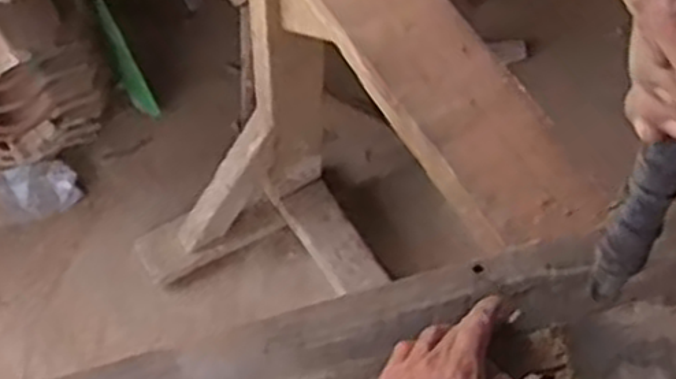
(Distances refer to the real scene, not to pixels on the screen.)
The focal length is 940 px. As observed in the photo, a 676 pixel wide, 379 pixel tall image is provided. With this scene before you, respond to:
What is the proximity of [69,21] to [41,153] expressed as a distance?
0.25m

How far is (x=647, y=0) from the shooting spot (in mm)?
357

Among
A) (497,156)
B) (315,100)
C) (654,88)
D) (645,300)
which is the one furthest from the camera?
(315,100)

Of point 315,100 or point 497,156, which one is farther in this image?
point 315,100

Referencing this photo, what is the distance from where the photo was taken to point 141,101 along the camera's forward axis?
1751 millimetres

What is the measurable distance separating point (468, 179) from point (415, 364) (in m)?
0.24

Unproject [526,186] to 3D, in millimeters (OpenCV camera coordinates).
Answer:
(170, -3, 843)

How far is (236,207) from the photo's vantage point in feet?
4.98

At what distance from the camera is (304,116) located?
1.44 m

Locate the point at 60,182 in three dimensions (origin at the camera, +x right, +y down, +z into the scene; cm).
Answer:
(-49.3, -1.3, 169.1)

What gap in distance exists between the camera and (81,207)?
5.521 ft

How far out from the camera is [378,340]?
29.02 inches

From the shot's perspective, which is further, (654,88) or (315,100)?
(315,100)

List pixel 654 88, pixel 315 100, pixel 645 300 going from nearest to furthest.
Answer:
pixel 654 88, pixel 645 300, pixel 315 100

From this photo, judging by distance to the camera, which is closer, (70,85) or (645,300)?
(645,300)

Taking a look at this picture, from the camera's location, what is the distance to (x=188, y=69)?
1776 millimetres

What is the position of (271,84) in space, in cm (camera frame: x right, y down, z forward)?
(-9.3, -14.9, 132.1)

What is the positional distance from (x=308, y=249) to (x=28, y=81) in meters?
0.53

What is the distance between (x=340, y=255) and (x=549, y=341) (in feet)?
2.76

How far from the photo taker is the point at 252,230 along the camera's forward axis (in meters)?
1.62

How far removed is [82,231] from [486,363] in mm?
1131

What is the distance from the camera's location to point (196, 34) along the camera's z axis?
68.84 inches

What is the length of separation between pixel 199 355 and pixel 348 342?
0.377 feet
